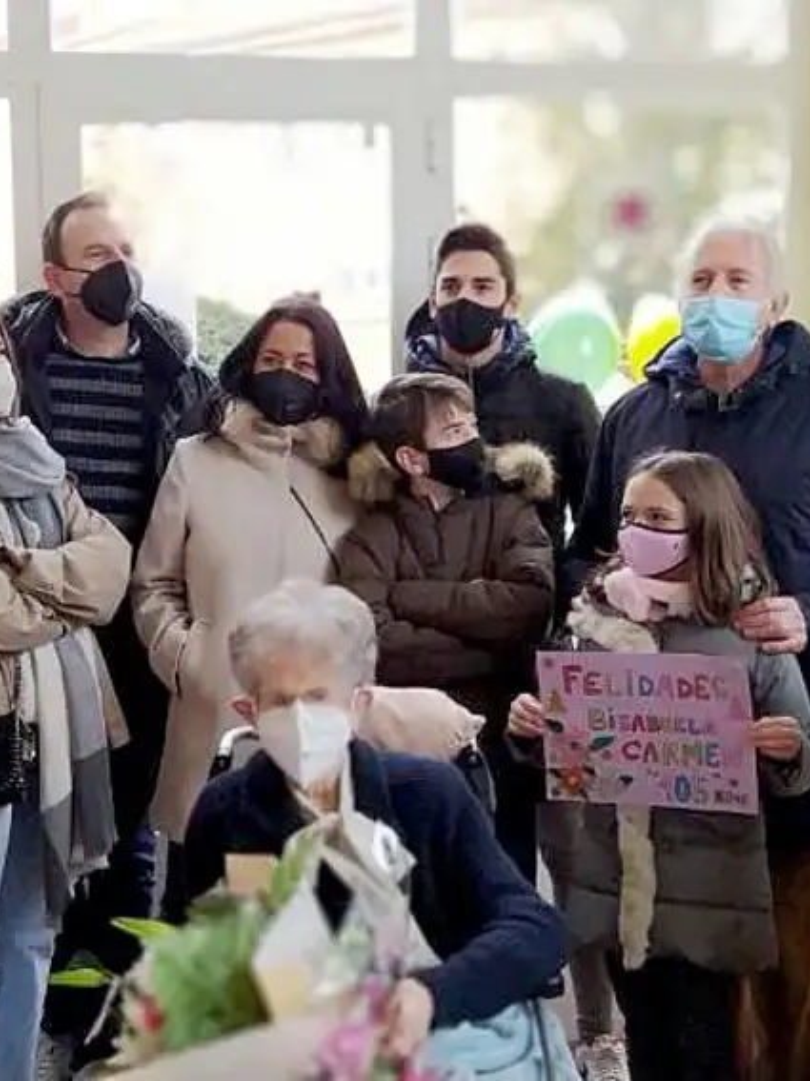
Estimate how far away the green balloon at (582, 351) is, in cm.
418.8
